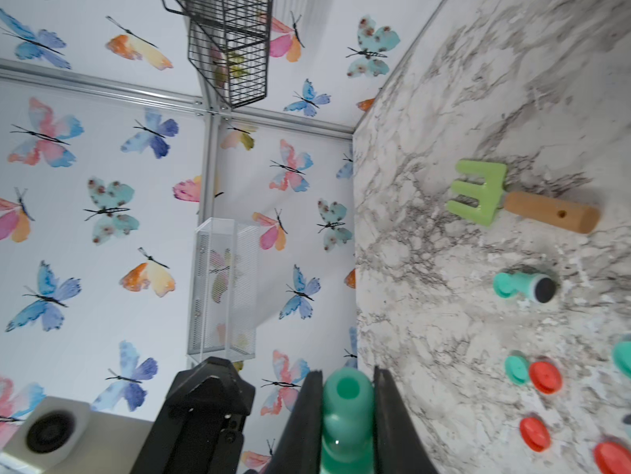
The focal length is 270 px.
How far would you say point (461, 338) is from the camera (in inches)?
13.74

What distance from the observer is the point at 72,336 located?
2.077ft

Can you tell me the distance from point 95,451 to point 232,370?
9.6cm

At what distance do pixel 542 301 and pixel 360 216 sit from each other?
19.15 inches

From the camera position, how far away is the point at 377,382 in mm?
85

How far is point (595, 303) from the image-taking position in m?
0.20

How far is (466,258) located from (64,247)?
2.698ft

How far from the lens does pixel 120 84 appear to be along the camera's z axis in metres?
0.68

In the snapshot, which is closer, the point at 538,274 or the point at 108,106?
the point at 538,274

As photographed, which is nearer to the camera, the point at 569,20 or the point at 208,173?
the point at 569,20

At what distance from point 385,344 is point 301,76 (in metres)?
0.59

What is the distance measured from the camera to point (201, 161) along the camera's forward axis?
0.73 metres

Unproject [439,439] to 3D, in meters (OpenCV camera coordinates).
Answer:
(0.188, 0.284, 0.384)

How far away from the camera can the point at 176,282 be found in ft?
2.27

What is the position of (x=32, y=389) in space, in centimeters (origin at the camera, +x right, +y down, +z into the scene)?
(-57.2, 28.9, 60.3)

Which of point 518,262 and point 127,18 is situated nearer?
point 518,262

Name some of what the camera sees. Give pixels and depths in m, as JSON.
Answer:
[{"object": "green hand rake", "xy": [482, 193], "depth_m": 0.315}, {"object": "teal stamp", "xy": [347, 412], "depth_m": 0.074}]

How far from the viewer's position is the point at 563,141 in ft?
0.76
